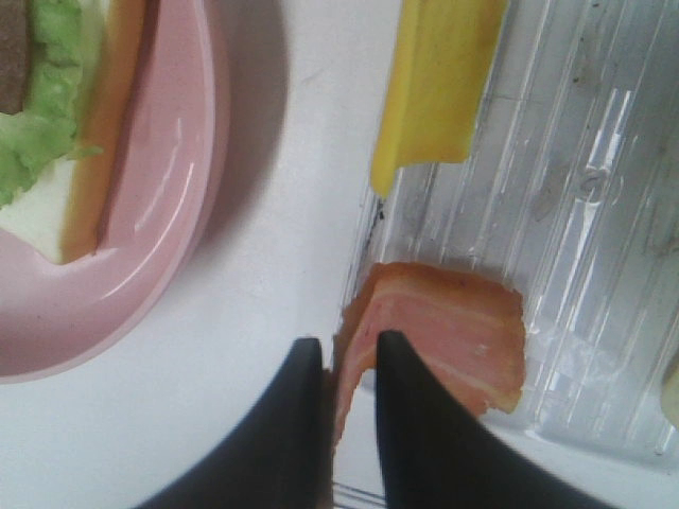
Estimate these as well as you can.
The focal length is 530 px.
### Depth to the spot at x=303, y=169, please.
approximately 18.5 centimeters

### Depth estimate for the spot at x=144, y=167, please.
approximately 18.8 centimeters

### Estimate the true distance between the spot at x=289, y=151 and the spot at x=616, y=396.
approximately 14.2 centimeters

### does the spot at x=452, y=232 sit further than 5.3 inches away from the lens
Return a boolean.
true

